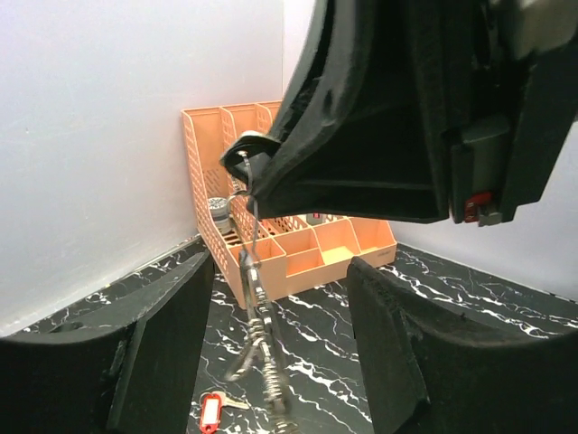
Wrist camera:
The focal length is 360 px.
For the fingertips to be even with the red tag seen at (211, 404), the arm must advance 0.02m.
In this image, the red tag seen at (211, 404) sits on the gripper's left.
